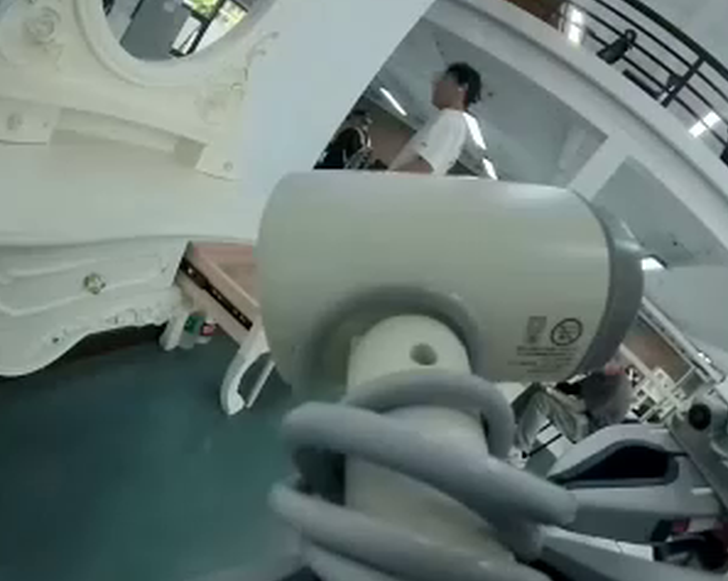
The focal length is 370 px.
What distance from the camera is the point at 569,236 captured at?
0.366ft

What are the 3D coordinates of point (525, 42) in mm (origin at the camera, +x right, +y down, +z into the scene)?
(1426, -2433, 3148)

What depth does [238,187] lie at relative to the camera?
46.30 inches

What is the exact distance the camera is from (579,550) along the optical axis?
0.067 m

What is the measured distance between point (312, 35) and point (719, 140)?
3.735 metres

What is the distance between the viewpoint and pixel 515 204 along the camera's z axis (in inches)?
4.67

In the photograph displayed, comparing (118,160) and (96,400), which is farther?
(96,400)

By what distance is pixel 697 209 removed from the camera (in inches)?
106.79

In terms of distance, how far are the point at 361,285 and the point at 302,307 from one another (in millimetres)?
20

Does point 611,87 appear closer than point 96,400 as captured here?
No

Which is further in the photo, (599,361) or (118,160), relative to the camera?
(118,160)

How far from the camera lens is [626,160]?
9.824ft

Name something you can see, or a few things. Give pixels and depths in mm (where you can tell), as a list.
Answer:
- wound grey cord (410, 545)
- cream plastic hair dryer (447, 278): 113 mm

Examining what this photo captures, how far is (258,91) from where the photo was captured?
122.7 cm

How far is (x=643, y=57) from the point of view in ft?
9.124

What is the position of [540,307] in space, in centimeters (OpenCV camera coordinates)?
(5.5, 0.4, 10.9)

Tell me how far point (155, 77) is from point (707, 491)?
4.191 feet

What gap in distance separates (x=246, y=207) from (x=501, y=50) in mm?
3404
